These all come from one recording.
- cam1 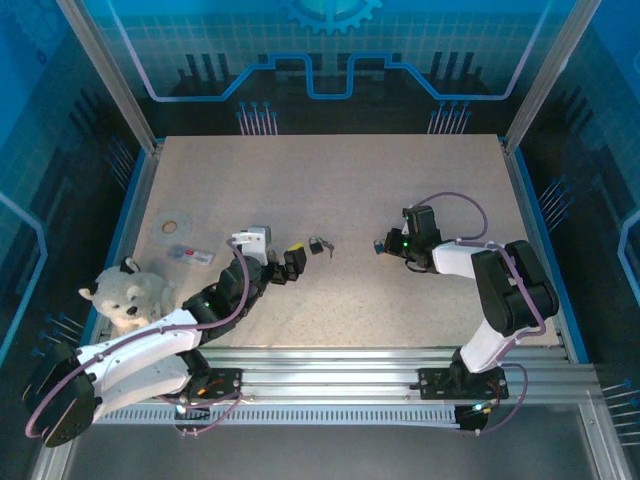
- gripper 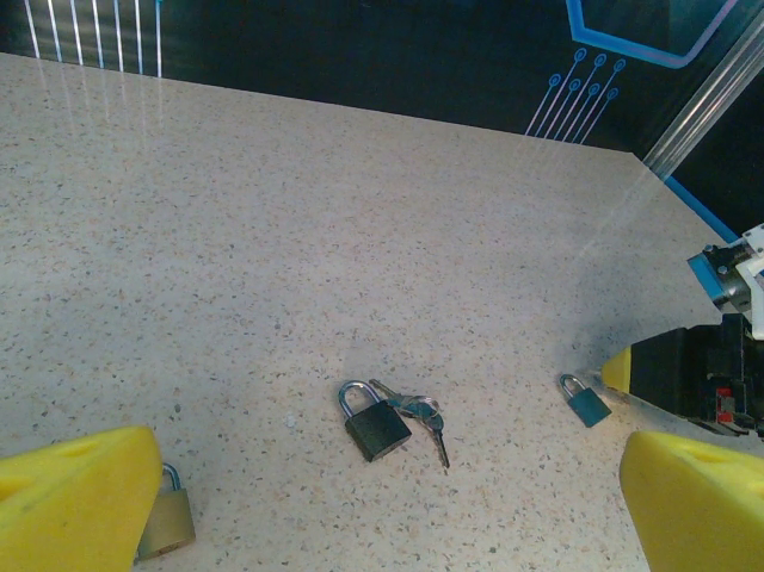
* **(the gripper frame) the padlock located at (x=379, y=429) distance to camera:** 0.28 metres
